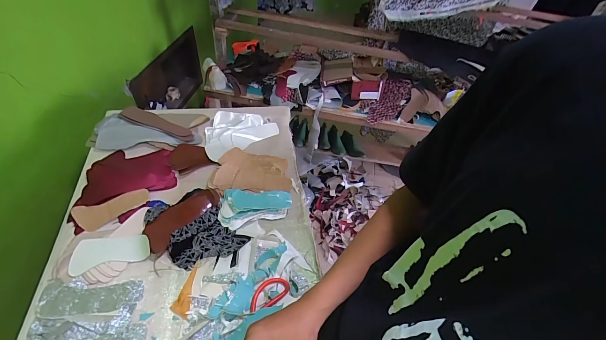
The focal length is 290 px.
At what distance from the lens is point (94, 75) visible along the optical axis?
5.130ft

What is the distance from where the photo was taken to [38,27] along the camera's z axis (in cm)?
130.7

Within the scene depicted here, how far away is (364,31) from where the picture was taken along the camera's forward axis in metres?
1.29

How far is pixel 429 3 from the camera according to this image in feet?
3.33

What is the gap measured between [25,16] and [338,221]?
178.9cm

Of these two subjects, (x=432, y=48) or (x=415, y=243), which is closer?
(x=415, y=243)

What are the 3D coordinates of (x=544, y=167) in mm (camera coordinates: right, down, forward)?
(168, -1, 200)

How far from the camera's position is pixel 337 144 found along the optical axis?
5.571 feet

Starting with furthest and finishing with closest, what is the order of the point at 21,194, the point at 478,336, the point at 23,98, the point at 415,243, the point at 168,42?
the point at 168,42, the point at 21,194, the point at 23,98, the point at 415,243, the point at 478,336

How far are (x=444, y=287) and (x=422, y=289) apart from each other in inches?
1.52

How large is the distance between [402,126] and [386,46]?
0.39m

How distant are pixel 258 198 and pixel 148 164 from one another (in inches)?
13.24

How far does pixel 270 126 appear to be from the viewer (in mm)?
974

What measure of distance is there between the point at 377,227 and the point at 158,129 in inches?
29.32

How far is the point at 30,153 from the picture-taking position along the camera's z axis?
43.61 inches

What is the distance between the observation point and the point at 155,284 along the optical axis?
0.63m

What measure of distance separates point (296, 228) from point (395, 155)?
1.19 metres

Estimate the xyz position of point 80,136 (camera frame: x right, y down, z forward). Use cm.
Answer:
(-91.1, -13.9, 117.8)

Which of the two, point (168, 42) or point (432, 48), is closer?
point (432, 48)

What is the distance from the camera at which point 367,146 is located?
1748 millimetres

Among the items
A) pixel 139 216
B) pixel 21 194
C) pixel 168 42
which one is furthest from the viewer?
pixel 168 42

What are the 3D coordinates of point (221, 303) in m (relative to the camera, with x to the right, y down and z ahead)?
(-0.174, 0.287, 0.616)

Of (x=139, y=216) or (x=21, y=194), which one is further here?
(x=21, y=194)
